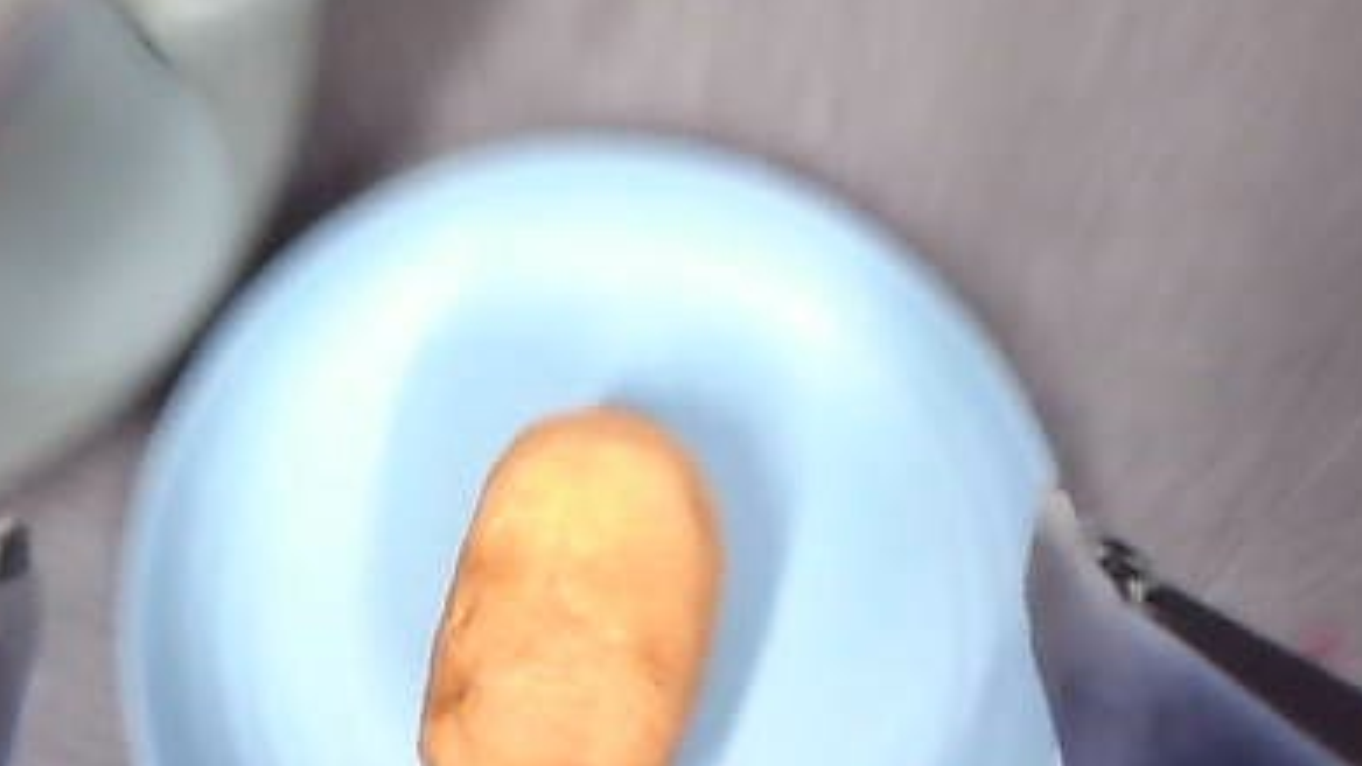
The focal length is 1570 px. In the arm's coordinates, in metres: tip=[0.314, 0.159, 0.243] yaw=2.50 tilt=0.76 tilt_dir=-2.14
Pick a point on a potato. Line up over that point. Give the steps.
Potato: pixel (572, 638)
Going straight down, the gripper lands at: (590, 750)
Gap right in the image ≈ -0.003 m
Gap up in the image ≈ 0.019 m
Image right, in the arm's axes = (cos(yaw), sin(yaw)) = (cos(2.50), sin(2.50)) = (-0.801, 0.598)
Image up, in the arm's axes = (-sin(yaw), cos(yaw)) = (-0.598, -0.801)
Move = gap right * image right + gap up * image up = -0.003 * (-0.801, 0.598) + 0.019 * (-0.598, -0.801) = (-0.009, -0.017) m
Goal = tip + move = (0.314, 0.159) + (-0.009, -0.017) = (0.305, 0.142) m
Length of the move = sqrt((-0.009)^2 + (-0.017)^2) = 0.019 m
Lined up already (within 0.02 m)? 0.019 < 0.02, so yes
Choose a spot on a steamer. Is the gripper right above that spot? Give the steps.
Steamer: pixel (96, 232)
Going straight down, the gripper lands at: (590, 750)
Gap right in the image ≈ -0.093 m
Gap up in the image ≈ 0.090 m
Image right, in the arm's axes = (cos(yaw), sin(yaw)) = (cos(2.50), sin(2.50)) = (-0.801, 0.598)
Image up, in the arm's axes = (-sin(yaw), cos(yaw)) = (-0.598, -0.801)
Move = gap right * image right + gap up * image up = -0.093 * (-0.801, 0.598) + 0.090 * (-0.598, -0.801) = (0.021, -0.128) m
Goal = tip + move = (0.314, 0.159) + (0.021, -0.128) = (0.335, 0.031) m
Length of the move = sqrt(0.021^2 + (-0.128)^2) = 0.130 m
Lined up (within 0.02 m)? 0.130 >= 0.02, so no
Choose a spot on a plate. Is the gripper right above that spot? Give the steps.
Plate: pixel (898, 477)
Going straight down, the gripper lands at: (590, 750)
Gap right in the image ≈ 0.068 m
Gap up in the image ≈ 0.062 m
Image right, in the arm's axes = (cos(yaw), sin(yaw)) = (cos(2.50), sin(2.50)) = (-0.801, 0.598)
Image up, in the arm's axes = (-sin(yaw), cos(yaw)) = (-0.598, -0.801)
Move = gap right * image right + gap up * image up = 0.068 * (-0.801, 0.598) + 0.062 * (-0.598, -0.801) = (-0.092, -0.009) m
Goal = tip + move = (0.314, 0.159) + (-0.092, -0.009) = (0.222, 0.150) m
Length of the move = sqrt((-0.092)^2 + (-0.009)^2) = 0.092 m
Lined up (within 0.02 m)? 0.092 >= 0.02, so no
